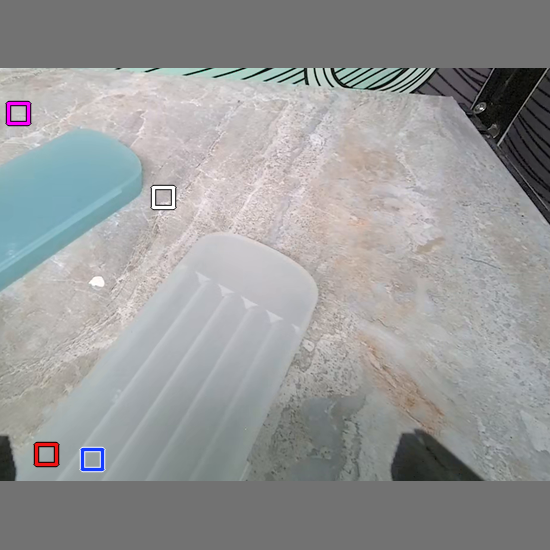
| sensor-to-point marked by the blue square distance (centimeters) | 16.1 |
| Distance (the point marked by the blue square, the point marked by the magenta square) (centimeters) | 27.7 |
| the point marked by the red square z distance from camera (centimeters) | 15.7 |
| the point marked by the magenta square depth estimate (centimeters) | 29.4 |
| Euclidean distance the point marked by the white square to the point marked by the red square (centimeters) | 16.1 |
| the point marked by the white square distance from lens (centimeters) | 26.4 |
